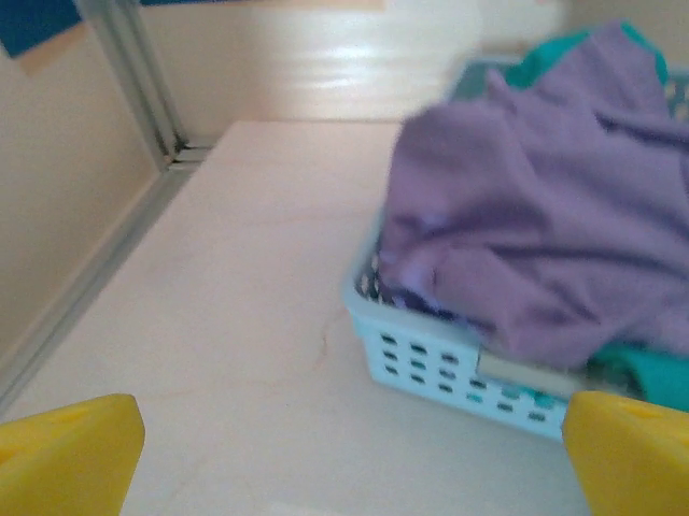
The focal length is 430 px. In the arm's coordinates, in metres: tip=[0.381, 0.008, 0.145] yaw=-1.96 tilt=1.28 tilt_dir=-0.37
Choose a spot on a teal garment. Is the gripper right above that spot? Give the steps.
Teal garment: pixel (546, 54)
Where the gripper would land: below the picture
Offset right in the picture ≈ 0.154 m
Offset up in the picture ≈ 0.304 m
Picture right, in the arm's axes = (cos(yaw), sin(yaw)) = (cos(-1.96), sin(-1.96)) = (-0.379, -0.925)
Picture up, in the arm's axes = (-sin(yaw), cos(yaw)) = (0.925, -0.379)
Move = offset right * picture right + offset up * picture up = 0.154 * (-0.379, -0.925) + 0.304 * (0.925, -0.379) = (0.223, -0.258) m
Target = tip + move = (0.381, 0.008) + (0.223, -0.258) = (0.604, -0.250) m
Distance to move = sqrt(0.223^2 + (-0.258)^2) = 0.341 m
Lined up (within 0.02 m)? 0.341 >= 0.02, so no
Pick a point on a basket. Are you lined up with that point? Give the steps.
Basket: pixel (420, 354)
Where the gripper would land: below the picture
Offset right in the picture ≈ 0.027 m
Offset up in the picture ≈ 0.068 m
Picture right, in the arm's axes = (cos(yaw), sin(yaw)) = (cos(-1.96), sin(-1.96)) = (-0.379, -0.925)
Picture up, in the arm's axes = (-sin(yaw), cos(yaw)) = (0.925, -0.379)
Move = offset right * picture right + offset up * picture up = 0.027 * (-0.379, -0.925) + 0.068 * (0.925, -0.379) = (0.053, -0.051) m
Target = tip + move = (0.381, 0.008) + (0.053, -0.051) = (0.434, -0.043) m
Distance to move = sqrt(0.053^2 + (-0.051)^2) = 0.074 m
Lined up (within 0.02 m)? 0.074 >= 0.02, so no
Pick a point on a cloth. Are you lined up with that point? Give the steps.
Cloth: pixel (536, 210)
Where the gripper would land: below the picture
Offset right in the picture ≈ 0.073 m
Offset up in the picture ≈ 0.089 m
Picture right, in the arm's axes = (cos(yaw), sin(yaw)) = (cos(-1.96), sin(-1.96)) = (-0.379, -0.925)
Picture up, in the arm's axes = (-sin(yaw), cos(yaw)) = (0.925, -0.379)
Move = offset right * picture right + offset up * picture up = 0.073 * (-0.379, -0.925) + 0.089 * (0.925, -0.379) = (0.055, -0.101) m
Target = tip + move = (0.381, 0.008) + (0.055, -0.101) = (0.436, -0.093) m
Distance to move = sqrt(0.055^2 + (-0.101)^2) = 0.115 m
Lined up (within 0.02 m)? 0.115 >= 0.02, so no
